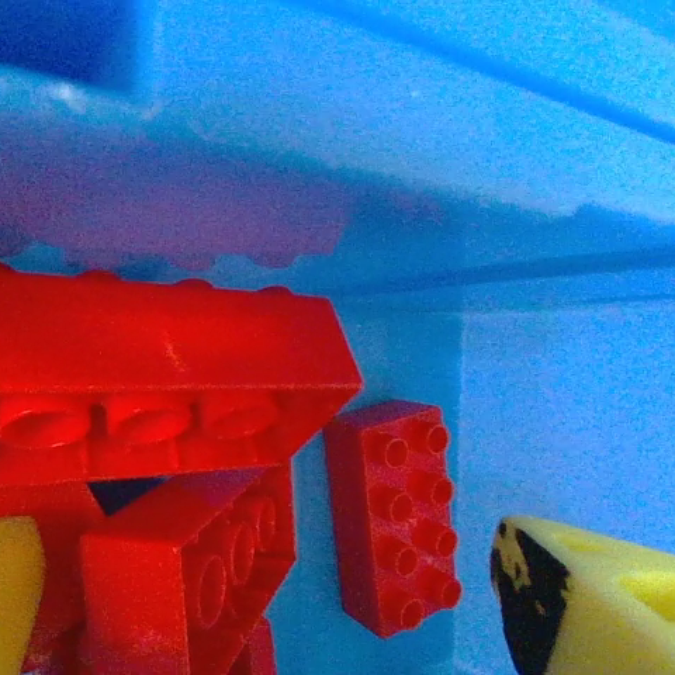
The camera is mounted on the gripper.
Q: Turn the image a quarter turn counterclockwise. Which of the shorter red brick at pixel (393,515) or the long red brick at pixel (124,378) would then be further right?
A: the shorter red brick
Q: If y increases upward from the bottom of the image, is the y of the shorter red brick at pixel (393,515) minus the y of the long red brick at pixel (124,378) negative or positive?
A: negative
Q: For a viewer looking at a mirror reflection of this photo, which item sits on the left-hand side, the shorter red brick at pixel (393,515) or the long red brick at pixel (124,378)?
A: the shorter red brick
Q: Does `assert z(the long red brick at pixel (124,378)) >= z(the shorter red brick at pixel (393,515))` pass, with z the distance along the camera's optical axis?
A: no
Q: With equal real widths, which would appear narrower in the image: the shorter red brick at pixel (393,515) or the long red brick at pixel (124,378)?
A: the shorter red brick
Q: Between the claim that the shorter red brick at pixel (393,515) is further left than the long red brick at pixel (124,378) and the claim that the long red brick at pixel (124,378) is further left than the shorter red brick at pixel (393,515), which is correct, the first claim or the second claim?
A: the second claim
